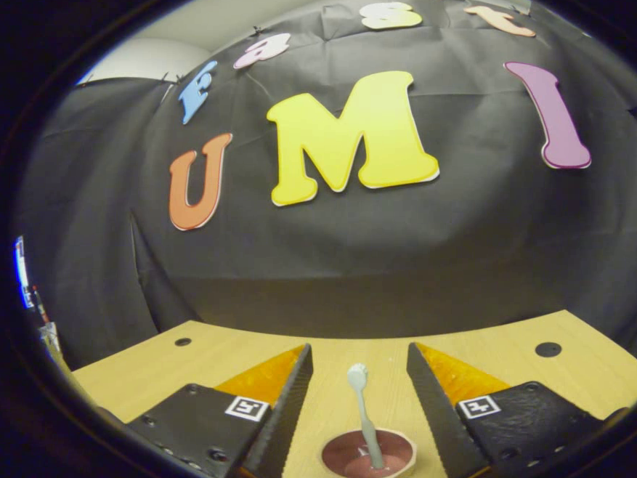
[request] Check which of the point at [331, 356] and the desk near [518, 364] is farther from the camera.
[reply] Of the point at [331, 356] and the desk near [518, 364], the one sitting further away is the point at [331, 356].
[request] Camera-to-point at [495, 370] range?
[reply] Relative to the camera, the point at [495, 370] sits at a depth of 227 millimeters.
[request] Check whether the distance from the camera to the point at [524, 187] is below 600 millimeters. (Y/N)
[reply] Y
[request] From the camera's viewpoint, is the point at [441, 207] closer in than the point at [233, 317]? (Y/N)
[reply] Y
